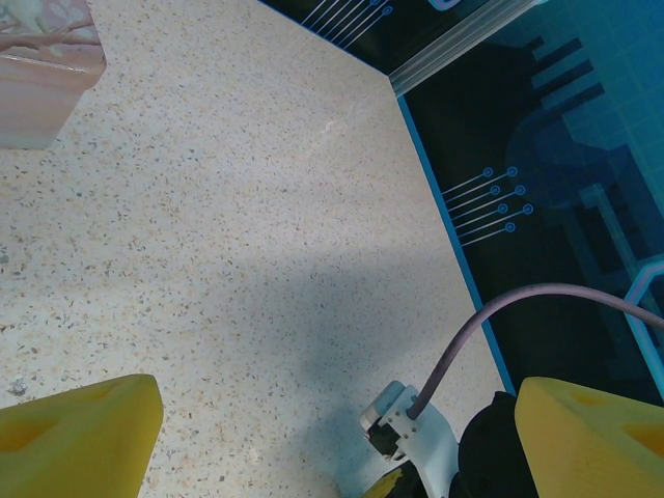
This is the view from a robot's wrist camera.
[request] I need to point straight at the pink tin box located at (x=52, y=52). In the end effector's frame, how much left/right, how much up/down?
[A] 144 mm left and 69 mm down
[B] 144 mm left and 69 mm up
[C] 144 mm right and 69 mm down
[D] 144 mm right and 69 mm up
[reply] [B]
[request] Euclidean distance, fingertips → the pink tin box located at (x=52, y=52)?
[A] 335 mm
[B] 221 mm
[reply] [B]
